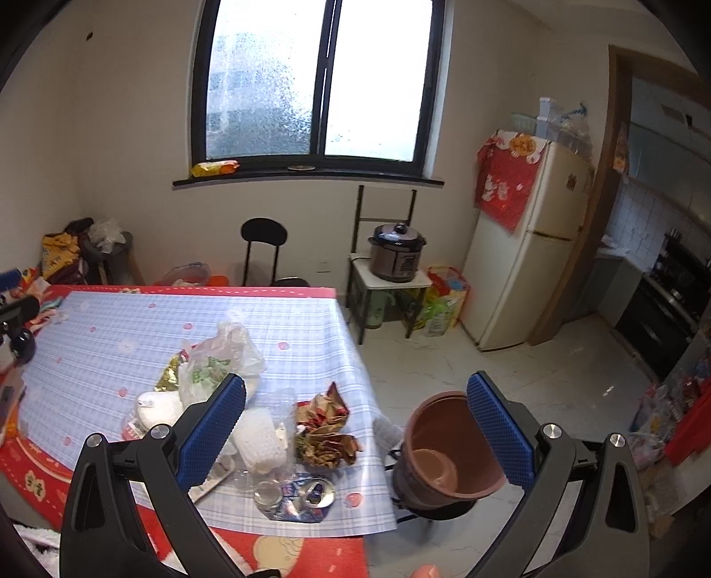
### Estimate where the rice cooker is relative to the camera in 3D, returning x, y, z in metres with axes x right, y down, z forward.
0.207, -0.246, 1.321

